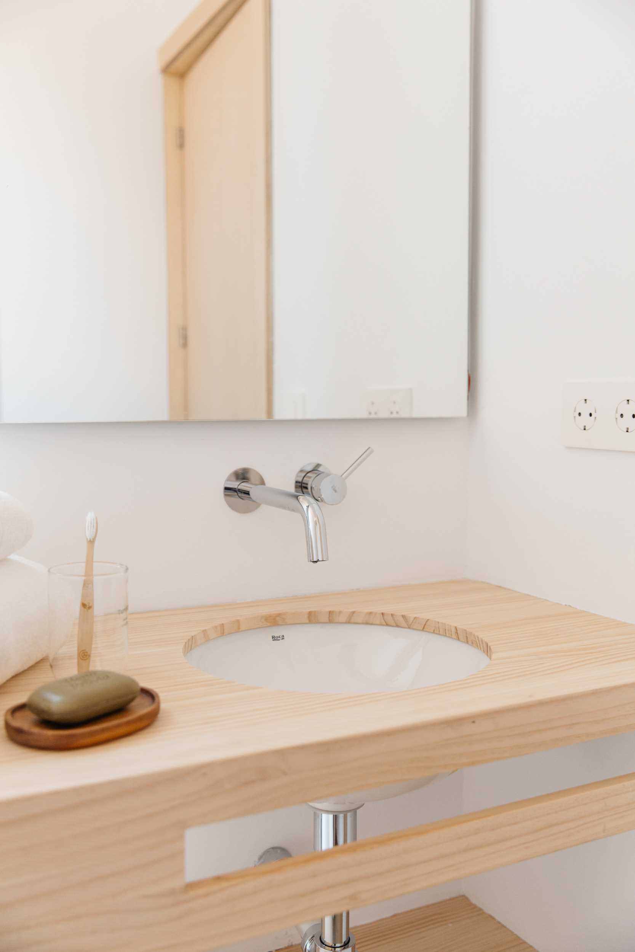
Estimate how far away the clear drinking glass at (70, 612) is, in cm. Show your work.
Opposite edges: (73, 562), (73, 674)
Actual size parallel to the image plane ≈ 10.3 cm
Size in pixels = 674 - 562 = 112 px
Focal length ≈ 790 px
Depth = focal length × actual size / size in pixels = 790 × 10.3 / 112 = 72.7 cm
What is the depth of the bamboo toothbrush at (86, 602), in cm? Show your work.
Opposite edges: (90, 512), (84, 671)
Actual size parallel to the image plane ≈ 14.6 cm
Size in pixels = √((90 - 84)² + (671 - 512)²) = 159 px
Depth = focal length × actual size / size in pixels = 790 × 14.6 / 159 = 72.5 cm
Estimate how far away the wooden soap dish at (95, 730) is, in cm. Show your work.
Opposite edges: (5, 731), (160, 711)
Actual size parallel to the image plane ≈ 12.1 cm
Size in pixels = √((160 - 5)² + (731 - 711)²) = 156 px
Depth = focal length × actual size / size in pixels = 790 × 12.1 / 156 = 61.3 cm
